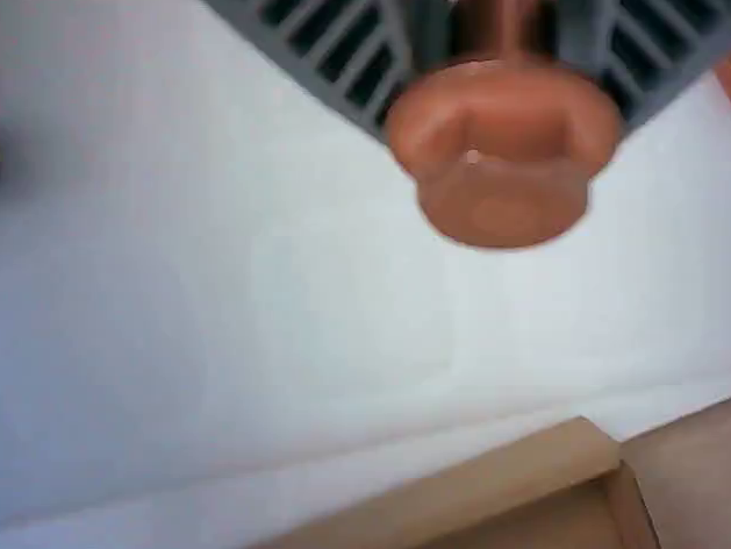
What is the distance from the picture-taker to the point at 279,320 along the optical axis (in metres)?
0.340

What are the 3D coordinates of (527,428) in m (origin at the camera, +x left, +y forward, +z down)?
(-0.094, 0.307, 0.090)

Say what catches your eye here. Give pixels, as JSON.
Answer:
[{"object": "bolt", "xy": [500, 157]}]

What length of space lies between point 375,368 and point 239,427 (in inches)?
3.72

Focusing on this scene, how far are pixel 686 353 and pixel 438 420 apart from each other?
0.146 m

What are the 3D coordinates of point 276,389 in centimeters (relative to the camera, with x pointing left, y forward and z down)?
(5.7, 33.4, 7.3)

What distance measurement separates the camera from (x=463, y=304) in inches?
12.74

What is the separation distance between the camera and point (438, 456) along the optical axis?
312 mm

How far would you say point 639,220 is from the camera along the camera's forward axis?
0.315 meters

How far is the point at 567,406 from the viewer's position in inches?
12.02

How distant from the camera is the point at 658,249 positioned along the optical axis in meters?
0.311

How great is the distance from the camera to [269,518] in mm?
322

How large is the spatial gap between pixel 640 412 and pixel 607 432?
22 mm

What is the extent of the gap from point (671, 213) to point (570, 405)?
0.422 feet

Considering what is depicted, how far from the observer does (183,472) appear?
33.4cm
